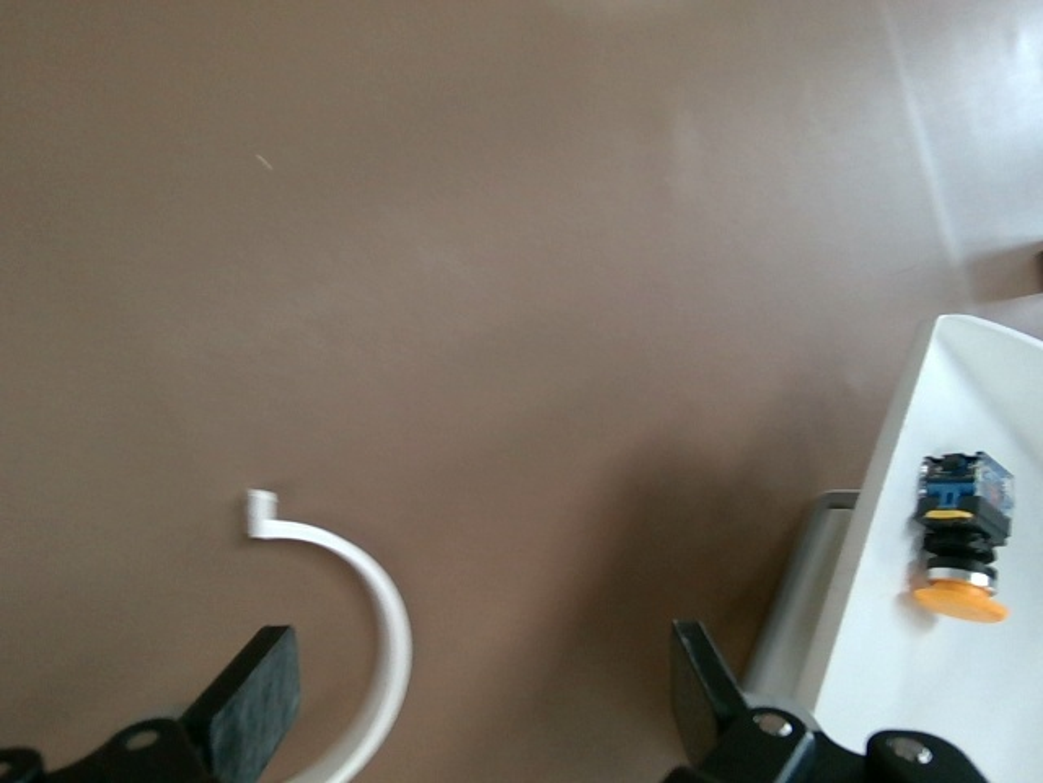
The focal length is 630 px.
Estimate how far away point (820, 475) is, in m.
0.62
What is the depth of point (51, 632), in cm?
31.4
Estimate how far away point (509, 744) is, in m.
0.43
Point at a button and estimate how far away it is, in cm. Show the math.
Pixel: (963, 548)
Edges: (955, 617), (965, 454)
Span in pixels = sqrt((965 - 955)^2 + (617 - 454)^2) = 163 px
Physical span: about 9.2 cm
Distance from the camera = focal length * physical span / span in pixels = 630 * 9.2 / 163 = 35.6 cm
